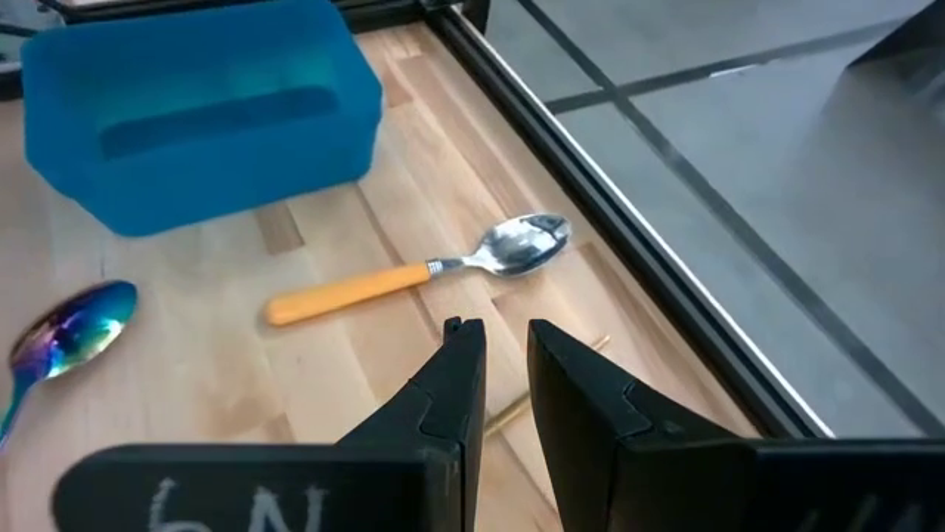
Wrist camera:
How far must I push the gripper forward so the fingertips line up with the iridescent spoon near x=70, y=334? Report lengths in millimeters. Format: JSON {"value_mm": 120}
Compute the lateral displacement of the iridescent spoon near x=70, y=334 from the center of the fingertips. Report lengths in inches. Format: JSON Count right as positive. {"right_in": -8.5}
